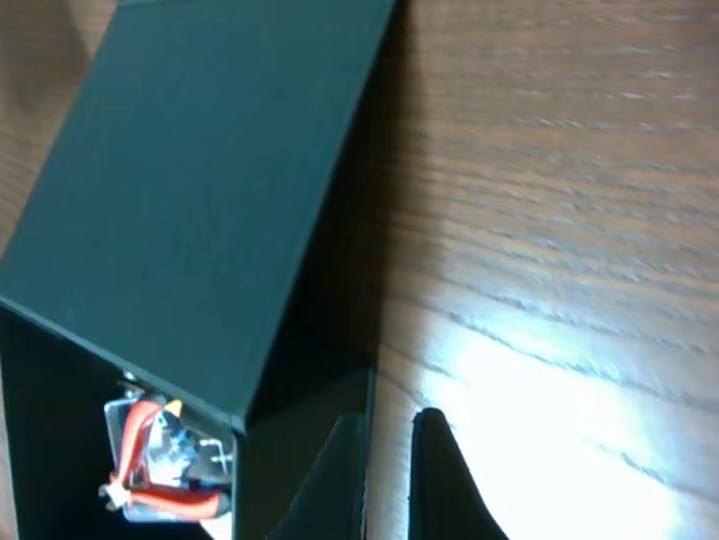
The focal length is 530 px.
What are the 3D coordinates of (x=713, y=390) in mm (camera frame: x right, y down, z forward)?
(112, 38, 167)

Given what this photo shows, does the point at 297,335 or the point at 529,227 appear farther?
the point at 297,335

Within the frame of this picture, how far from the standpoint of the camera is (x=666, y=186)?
0.165 meters

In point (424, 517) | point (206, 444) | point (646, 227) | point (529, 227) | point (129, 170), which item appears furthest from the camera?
point (206, 444)

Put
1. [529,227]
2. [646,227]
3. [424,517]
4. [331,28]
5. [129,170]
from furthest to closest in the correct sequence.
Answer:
[129,170], [331,28], [529,227], [646,227], [424,517]

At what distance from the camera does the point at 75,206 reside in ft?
0.891

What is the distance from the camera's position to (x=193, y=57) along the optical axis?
0.261 meters

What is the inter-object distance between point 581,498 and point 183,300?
17.0 centimetres

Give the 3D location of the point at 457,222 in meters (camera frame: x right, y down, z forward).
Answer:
(0.039, -0.019, 0.209)

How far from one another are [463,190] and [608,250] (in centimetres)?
5.7

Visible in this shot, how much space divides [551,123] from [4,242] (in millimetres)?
466

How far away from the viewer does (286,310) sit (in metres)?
0.185

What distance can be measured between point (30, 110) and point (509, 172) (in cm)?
37.3

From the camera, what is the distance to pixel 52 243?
0.271m

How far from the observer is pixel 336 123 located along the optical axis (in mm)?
199

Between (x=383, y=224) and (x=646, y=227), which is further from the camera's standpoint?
(x=383, y=224)

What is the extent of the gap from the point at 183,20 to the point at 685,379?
0.280 meters

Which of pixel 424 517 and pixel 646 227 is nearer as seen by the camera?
pixel 424 517

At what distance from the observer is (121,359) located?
21.9 centimetres

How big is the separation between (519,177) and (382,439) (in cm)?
13.5

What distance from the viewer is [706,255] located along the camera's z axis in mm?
162

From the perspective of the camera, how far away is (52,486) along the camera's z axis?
1.081ft

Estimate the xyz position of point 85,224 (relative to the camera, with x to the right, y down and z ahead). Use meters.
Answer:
(-0.136, -0.023, 0.262)
